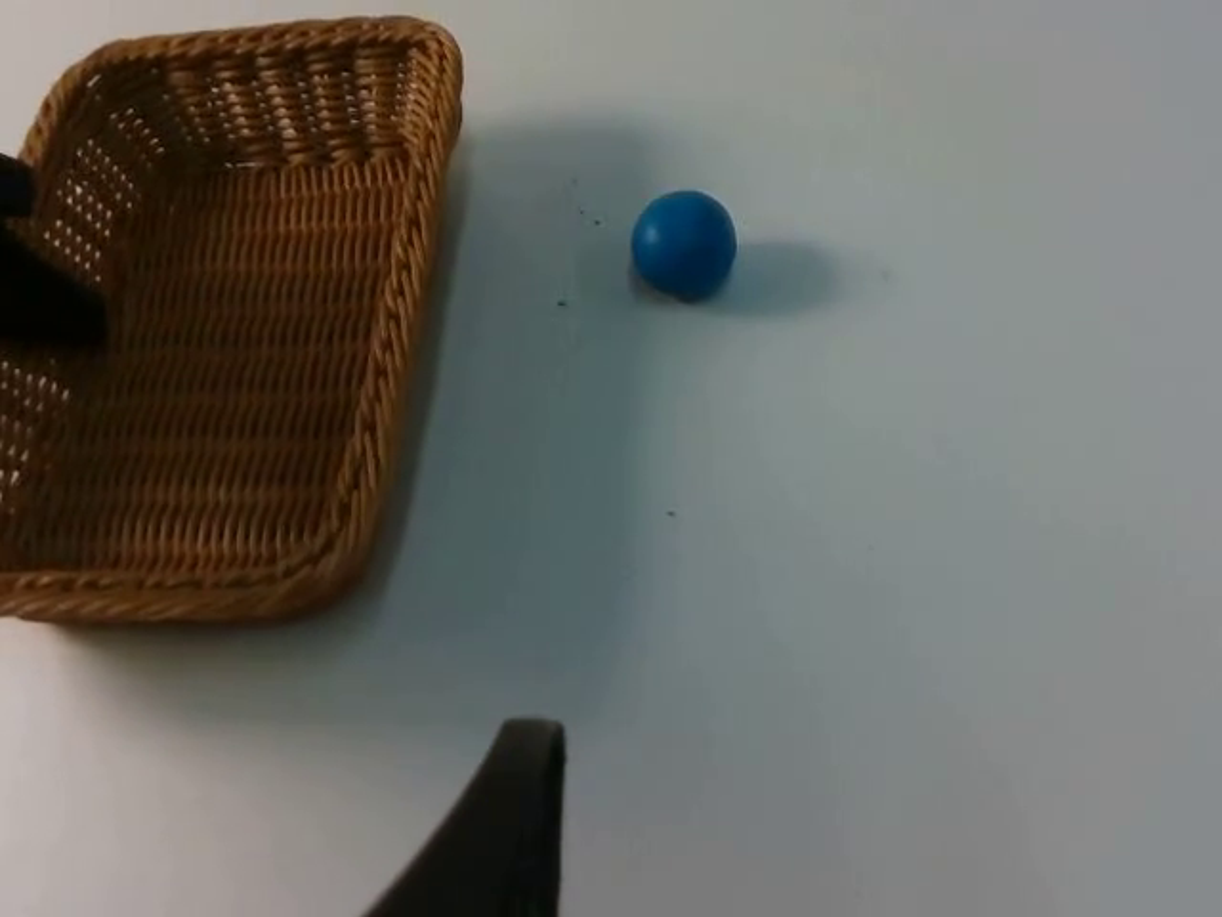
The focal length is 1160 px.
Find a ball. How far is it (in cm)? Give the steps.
Pixel: (682, 243)
Endpoints: (667, 295), (702, 191)
Apparent size = √((702 - 667)² + (295 - 191)²) = 110 px
Actual size ≈ 4.4 cm
Depth = focal length × actual size / apparent size = 1160 × 4.4 / 110 = 46.4 cm
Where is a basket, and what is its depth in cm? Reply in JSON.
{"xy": [413, 289], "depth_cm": 46.7}
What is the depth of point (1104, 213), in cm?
48.9
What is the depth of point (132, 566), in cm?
46.1
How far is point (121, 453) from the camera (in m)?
0.494
